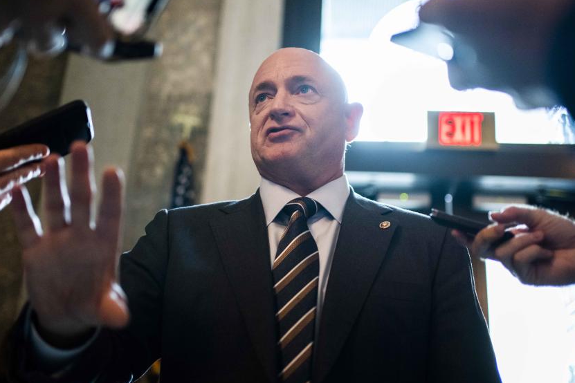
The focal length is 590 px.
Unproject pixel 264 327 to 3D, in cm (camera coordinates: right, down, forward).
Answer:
(-5, 31, 136)

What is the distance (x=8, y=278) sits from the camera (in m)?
3.01

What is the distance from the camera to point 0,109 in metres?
3.33

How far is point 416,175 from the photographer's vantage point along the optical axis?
3.31 meters

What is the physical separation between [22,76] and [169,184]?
109 cm

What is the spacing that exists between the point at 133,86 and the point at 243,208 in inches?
81.8

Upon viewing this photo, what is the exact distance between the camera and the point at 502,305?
10.1 ft

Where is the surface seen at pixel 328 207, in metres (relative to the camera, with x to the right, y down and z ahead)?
(0.12, 0.04, 1.70)

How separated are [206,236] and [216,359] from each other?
362 millimetres

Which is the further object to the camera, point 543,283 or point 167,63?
point 167,63

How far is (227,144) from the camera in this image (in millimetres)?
3282

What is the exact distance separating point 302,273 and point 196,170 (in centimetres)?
193

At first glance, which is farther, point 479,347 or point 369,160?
point 369,160

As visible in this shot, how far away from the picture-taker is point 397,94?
347 cm

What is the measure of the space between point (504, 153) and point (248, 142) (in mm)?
1425

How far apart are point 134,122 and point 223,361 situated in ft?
7.60

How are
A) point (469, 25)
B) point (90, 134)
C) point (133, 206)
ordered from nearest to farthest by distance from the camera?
point (469, 25) < point (90, 134) < point (133, 206)

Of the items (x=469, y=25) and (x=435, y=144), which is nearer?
(x=469, y=25)

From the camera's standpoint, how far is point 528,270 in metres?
1.29

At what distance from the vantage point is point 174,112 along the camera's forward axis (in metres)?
3.43

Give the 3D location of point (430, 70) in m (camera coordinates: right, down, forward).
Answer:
(0.84, -0.72, 3.49)

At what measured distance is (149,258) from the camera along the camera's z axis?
1527 mm

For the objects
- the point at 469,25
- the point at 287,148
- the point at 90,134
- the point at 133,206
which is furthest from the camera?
the point at 133,206
